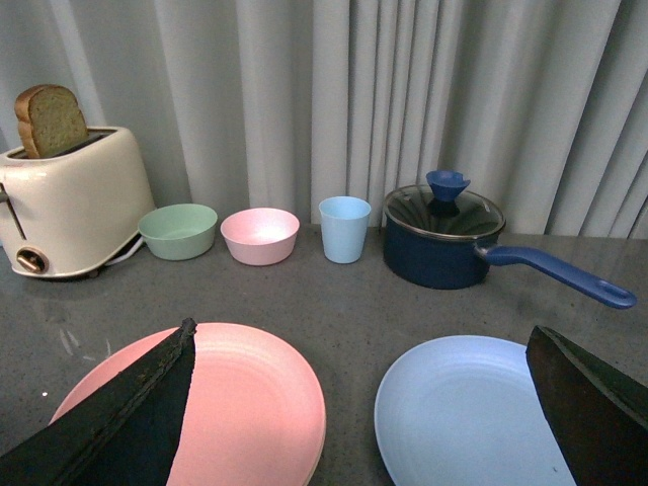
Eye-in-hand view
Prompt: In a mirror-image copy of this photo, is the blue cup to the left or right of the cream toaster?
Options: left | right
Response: left

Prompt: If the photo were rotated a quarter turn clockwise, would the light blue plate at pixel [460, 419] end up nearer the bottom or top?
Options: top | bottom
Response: bottom

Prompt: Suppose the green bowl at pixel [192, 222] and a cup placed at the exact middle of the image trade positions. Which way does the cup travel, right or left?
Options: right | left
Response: left

